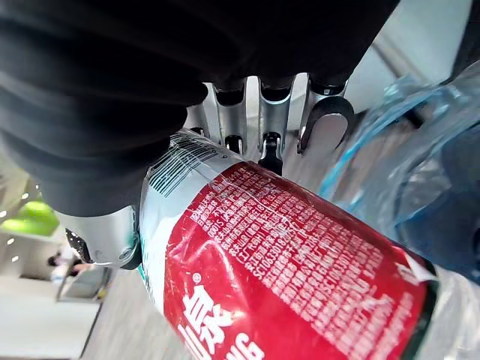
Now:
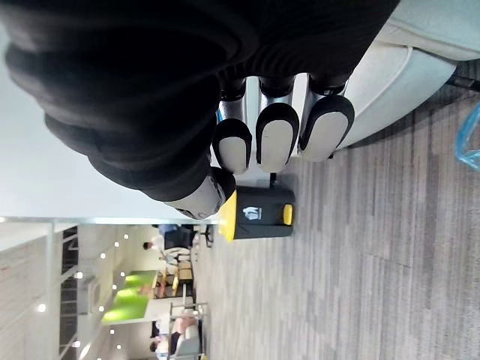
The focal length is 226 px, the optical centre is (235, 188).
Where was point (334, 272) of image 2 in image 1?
hidden
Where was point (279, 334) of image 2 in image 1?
hidden
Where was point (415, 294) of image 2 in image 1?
hidden
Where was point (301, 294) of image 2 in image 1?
hidden
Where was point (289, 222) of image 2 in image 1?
hidden
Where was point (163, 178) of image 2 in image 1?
on the gripper
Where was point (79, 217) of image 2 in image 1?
out of view
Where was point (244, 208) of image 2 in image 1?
hidden
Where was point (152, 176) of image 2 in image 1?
on the gripper
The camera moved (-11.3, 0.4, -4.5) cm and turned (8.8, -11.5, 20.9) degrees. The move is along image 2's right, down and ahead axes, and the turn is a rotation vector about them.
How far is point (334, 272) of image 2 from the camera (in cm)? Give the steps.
Same point in image 1: hidden, so can't triangulate
Depth by eye ≈ 101.6 cm
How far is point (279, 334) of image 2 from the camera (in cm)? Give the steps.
Same point in image 1: hidden, so can't triangulate
Depth by eye ≈ 150.5 cm
